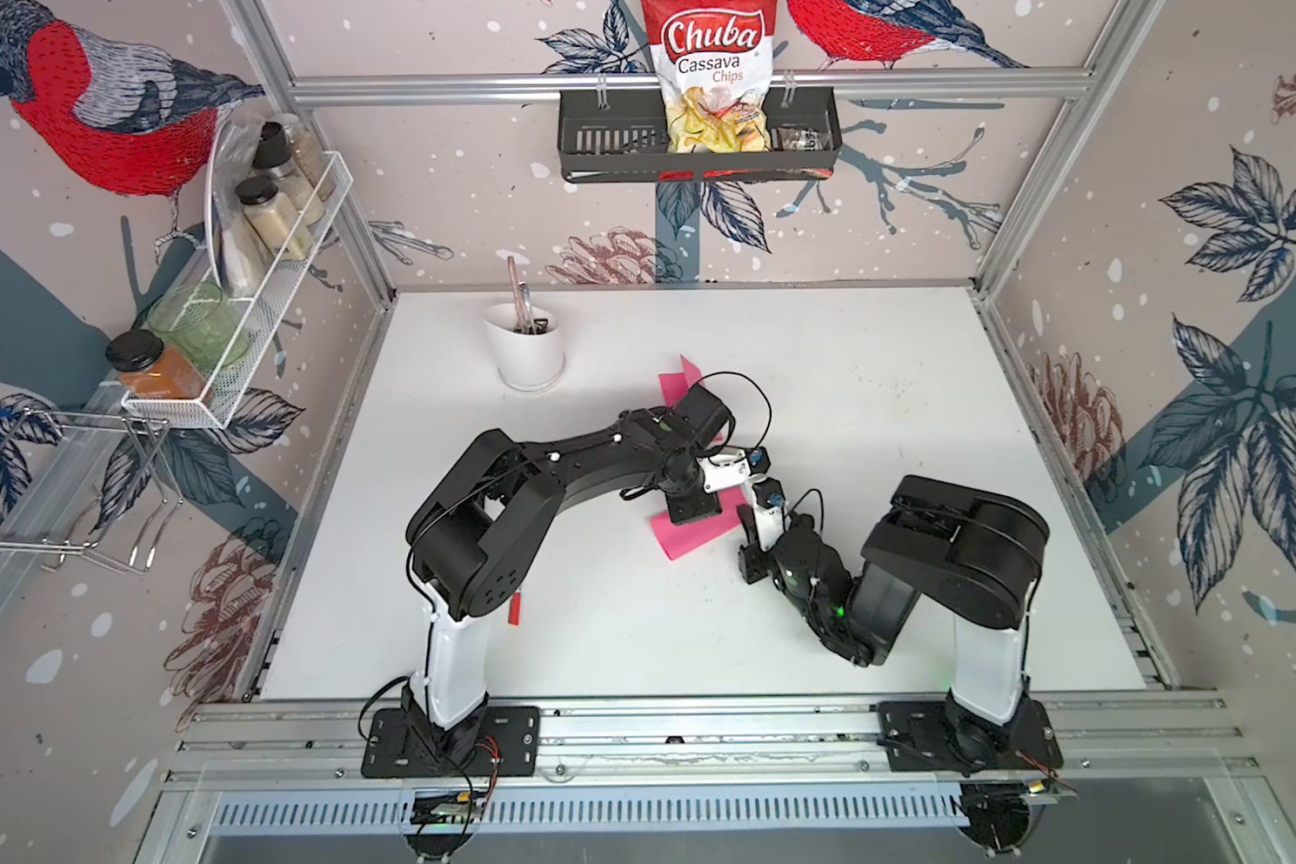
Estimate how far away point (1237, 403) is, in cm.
74.7
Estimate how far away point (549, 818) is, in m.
0.707
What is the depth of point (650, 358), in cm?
110.1
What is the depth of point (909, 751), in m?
0.735
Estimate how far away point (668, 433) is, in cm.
71.0
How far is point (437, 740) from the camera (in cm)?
62.9
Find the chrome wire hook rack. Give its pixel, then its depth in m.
(63, 485), 0.569 m
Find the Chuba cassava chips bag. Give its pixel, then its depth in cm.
(711, 36), 81.2 cm
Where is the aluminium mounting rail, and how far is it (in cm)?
(396, 745), 74.2 cm
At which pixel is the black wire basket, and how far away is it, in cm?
(600, 130), 96.4 cm
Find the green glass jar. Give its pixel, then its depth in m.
(199, 318), 0.708 m
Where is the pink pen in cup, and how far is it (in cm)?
(520, 298), 105.8 cm
